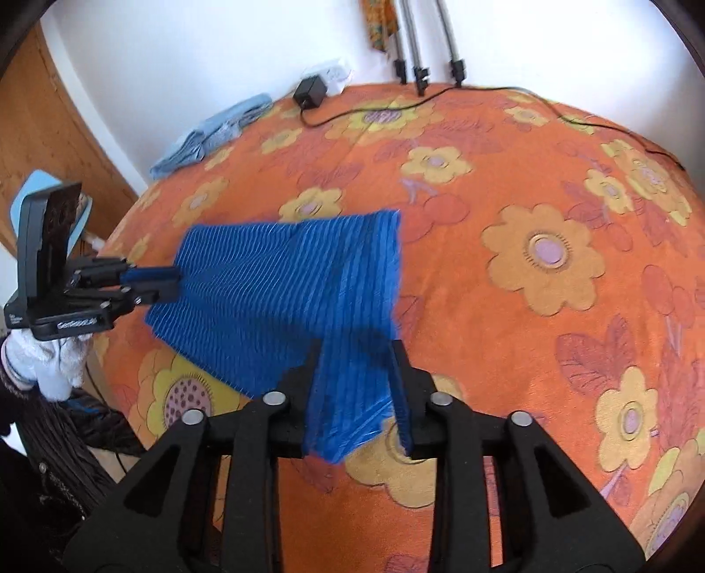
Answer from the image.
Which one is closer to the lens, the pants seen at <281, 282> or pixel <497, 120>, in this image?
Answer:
the pants seen at <281, 282>
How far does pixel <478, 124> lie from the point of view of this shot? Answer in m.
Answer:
0.280 metres
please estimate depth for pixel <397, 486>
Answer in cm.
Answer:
11.1 centimetres
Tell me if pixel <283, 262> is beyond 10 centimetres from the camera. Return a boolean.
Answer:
true
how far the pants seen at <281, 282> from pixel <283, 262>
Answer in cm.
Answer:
1.8 centimetres
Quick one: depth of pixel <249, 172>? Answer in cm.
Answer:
34.0 centimetres
